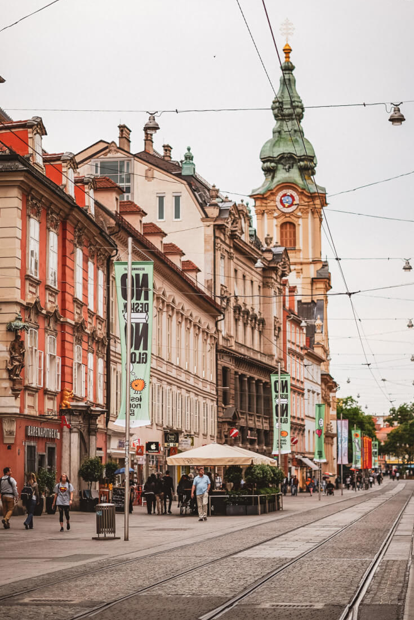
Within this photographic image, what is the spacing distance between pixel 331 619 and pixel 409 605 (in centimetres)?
181

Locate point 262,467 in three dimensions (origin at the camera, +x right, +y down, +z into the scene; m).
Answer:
(2.17, 6.16, 44.27)

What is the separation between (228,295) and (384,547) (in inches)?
2185

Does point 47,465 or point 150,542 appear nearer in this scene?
point 150,542

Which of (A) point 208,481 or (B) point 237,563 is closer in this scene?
(B) point 237,563

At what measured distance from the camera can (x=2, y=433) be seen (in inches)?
1422

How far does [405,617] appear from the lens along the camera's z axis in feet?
41.3

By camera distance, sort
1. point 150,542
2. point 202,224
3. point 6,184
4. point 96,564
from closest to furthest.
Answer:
point 96,564 → point 150,542 → point 6,184 → point 202,224

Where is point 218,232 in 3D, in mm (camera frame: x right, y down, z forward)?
(812, -5364, 77708)

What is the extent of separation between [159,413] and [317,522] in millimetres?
23237

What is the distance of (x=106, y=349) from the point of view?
4919 centimetres

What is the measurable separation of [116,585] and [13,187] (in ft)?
75.6

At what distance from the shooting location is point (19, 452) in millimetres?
36409

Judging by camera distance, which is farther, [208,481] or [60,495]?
[208,481]

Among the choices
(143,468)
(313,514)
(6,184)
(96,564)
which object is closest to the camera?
(96,564)

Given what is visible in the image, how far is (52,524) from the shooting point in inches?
1290

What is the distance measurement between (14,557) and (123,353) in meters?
10.6

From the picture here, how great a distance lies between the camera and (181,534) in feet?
95.4

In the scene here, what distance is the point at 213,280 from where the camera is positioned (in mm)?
76598

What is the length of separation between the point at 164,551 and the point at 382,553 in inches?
172

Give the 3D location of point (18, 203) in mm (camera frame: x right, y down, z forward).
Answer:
(-6181, -3489, 37131)

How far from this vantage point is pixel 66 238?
42.5m

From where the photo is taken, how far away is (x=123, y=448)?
50758mm
